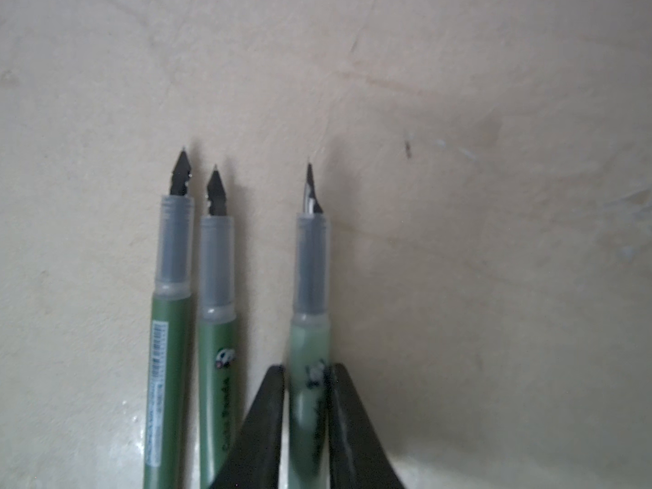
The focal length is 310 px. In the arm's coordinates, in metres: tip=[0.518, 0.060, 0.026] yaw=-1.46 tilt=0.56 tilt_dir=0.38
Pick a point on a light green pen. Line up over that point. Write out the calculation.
Light green pen: pixel (309, 328)
Where the gripper would land: (303, 387)
Gap right in the picture ~ 0.003 m
Gap up in the picture ~ 0.018 m
Picture right, in the arm's axes = (cos(yaw), sin(yaw)) = (cos(-1.46), sin(-1.46)) = (0.111, -0.994)
Picture up, in the arm's axes = (-sin(yaw), cos(yaw)) = (0.994, 0.111)
Move = gap right * picture right + gap up * picture up = 0.003 * (0.111, -0.994) + 0.018 * (0.994, 0.111) = (0.018, -0.001) m
Goal = tip + move = (0.518, 0.060) + (0.018, -0.001) = (0.536, 0.059) m
Length of the move = sqrt(0.018**2 + (-0.001)**2) = 0.018 m
Lined up to begin with (within 0.02 m)? 0.018 < 0.02, so yes
